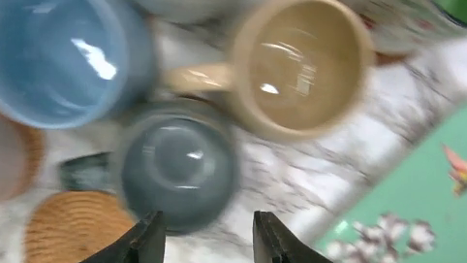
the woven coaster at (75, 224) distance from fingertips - 218 mm
